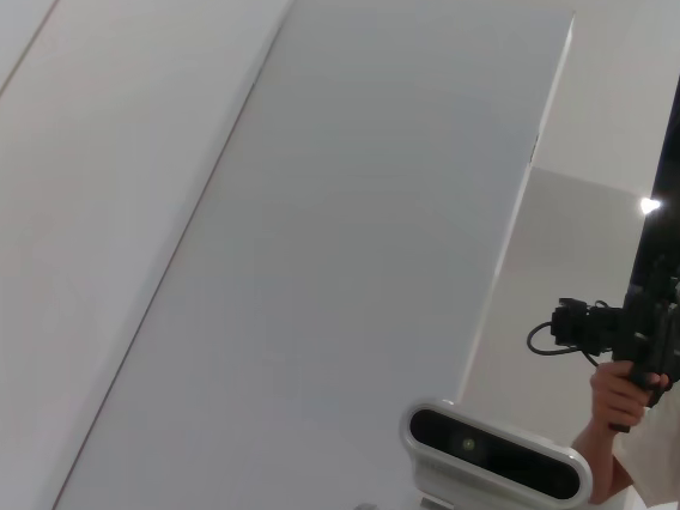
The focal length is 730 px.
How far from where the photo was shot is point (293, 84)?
0.993m

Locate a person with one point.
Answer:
[662,437]

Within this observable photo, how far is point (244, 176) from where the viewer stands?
952 millimetres

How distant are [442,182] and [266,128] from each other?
0.244m

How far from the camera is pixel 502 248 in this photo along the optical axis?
90.3cm

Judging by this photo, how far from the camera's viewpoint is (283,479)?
2.685 feet

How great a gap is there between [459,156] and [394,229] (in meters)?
0.131

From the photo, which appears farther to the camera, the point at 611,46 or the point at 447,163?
the point at 611,46

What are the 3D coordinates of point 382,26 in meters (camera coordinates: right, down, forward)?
(0.059, -0.316, 1.017)

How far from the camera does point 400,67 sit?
99.3 cm

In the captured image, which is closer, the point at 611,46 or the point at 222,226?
the point at 222,226

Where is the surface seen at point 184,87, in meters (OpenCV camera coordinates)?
(-0.174, -0.188, 0.822)

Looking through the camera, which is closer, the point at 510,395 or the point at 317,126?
the point at 317,126

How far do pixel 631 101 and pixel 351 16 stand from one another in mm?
1255

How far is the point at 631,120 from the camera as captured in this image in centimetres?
199.0

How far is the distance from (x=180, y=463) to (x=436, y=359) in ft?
1.044

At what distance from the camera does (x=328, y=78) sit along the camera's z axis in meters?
0.994

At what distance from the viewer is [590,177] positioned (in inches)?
76.18
